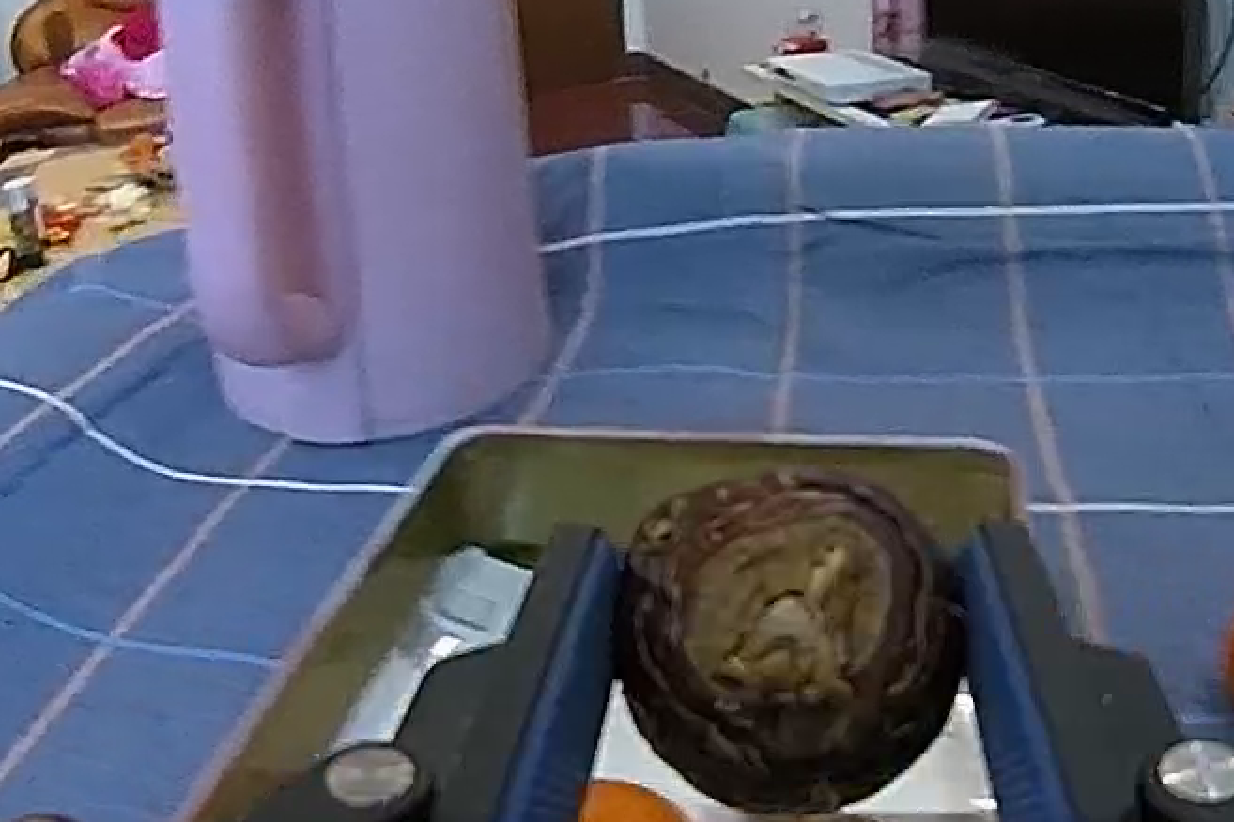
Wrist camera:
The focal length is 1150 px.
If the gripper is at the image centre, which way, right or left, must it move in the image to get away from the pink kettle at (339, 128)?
right
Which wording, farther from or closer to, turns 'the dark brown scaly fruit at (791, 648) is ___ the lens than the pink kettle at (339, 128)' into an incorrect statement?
farther from
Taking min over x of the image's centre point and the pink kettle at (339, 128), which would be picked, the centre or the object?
the object
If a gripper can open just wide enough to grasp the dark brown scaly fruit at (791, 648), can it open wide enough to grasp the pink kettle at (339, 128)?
no
